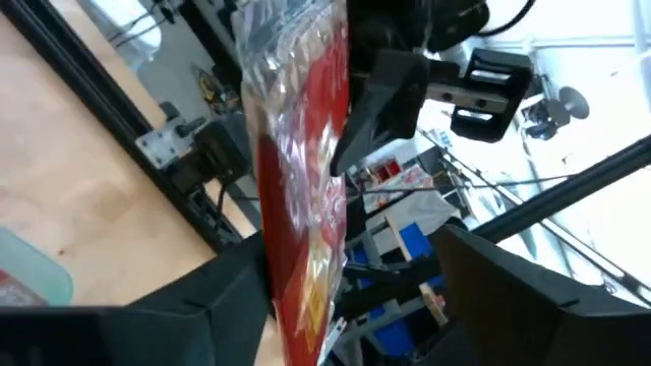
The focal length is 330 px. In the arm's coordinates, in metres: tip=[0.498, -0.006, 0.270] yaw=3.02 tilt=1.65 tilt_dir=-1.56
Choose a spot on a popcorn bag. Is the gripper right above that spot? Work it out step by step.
Popcorn bag: at (290, 31)
Going straight down, the gripper lands at: (310, 271)
Error right in the picture ≈ -0.066 m
Error up in the picture ≈ -0.003 m
Picture right, in the arm's axes = (cos(yaw), sin(yaw)) = (cos(3.02), sin(3.02)) = (-0.993, 0.121)
Picture up, in the arm's axes = (-sin(yaw), cos(yaw)) = (-0.121, -0.993)
Move = error right * picture right + error up * picture up = -0.066 * (-0.993, 0.121) + (-0.003) * (-0.121, -0.993) = (0.066, -0.005) m
Target = tip + move = (0.498, -0.006) + (0.066, -0.005) = (0.564, -0.011) m
Length of the move = sqrt(0.066^2 + (-0.005)^2) = 0.066 m
Lined up (within 0.02 m)? 0.066 >= 0.02, so no
